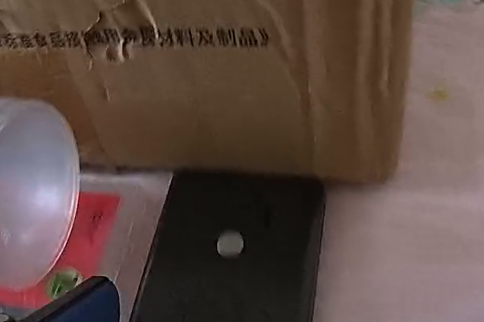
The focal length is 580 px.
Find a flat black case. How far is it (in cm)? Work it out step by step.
Pixel: (233, 272)
Endpoints: (147, 262), (316, 283)
Span in pixels = sqrt((316 - 147)**2 + (283 - 262)**2) = 170 px
True span ~ 5.1 cm
Distance from the camera = focal length * true span / span in pixels = 580 * 5.1 / 170 = 17.4 cm
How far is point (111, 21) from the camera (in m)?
0.147
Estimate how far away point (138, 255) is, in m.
0.174
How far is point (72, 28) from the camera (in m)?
0.149
